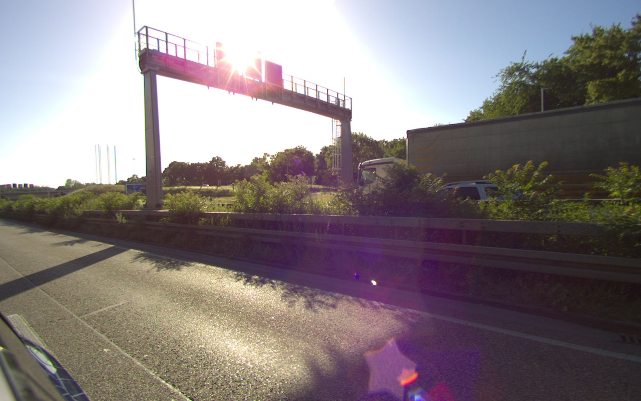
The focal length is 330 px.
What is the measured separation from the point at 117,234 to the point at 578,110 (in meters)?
18.3

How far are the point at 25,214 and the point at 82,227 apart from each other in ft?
59.9

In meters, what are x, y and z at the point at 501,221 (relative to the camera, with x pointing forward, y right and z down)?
(5.26, 2.94, 0.33)

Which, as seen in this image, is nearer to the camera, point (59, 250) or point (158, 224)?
point (59, 250)

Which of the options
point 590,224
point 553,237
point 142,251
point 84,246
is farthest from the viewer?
point 84,246

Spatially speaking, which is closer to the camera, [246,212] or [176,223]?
[246,212]

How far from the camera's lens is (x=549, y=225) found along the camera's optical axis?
4846 millimetres

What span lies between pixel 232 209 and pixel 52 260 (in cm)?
517

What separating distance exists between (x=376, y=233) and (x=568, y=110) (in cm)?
832

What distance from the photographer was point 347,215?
7613mm

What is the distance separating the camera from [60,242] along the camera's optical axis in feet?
44.2

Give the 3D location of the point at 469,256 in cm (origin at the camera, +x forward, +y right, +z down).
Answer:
(538, 248, 90)

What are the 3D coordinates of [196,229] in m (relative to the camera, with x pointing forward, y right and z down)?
(11.10, -3.98, 0.97)

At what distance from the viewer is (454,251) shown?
5.63 metres

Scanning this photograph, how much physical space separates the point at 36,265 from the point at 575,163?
51.4ft

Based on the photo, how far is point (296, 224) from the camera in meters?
8.65

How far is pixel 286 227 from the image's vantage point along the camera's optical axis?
8711mm

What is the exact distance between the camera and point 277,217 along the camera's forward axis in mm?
8717

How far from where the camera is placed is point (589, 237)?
491cm

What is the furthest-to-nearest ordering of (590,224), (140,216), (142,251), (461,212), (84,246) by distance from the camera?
(140,216), (84,246), (142,251), (461,212), (590,224)

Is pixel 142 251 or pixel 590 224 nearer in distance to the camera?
pixel 590 224

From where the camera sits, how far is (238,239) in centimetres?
966

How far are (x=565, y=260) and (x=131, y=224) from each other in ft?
49.8
